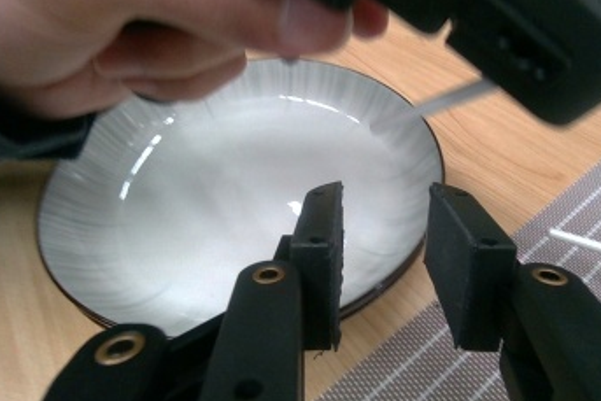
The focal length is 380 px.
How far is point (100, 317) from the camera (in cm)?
12.6
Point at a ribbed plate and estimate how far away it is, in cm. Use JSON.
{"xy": [195, 219], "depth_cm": 19.1}
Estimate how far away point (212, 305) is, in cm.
16.0
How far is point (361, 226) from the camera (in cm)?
18.4
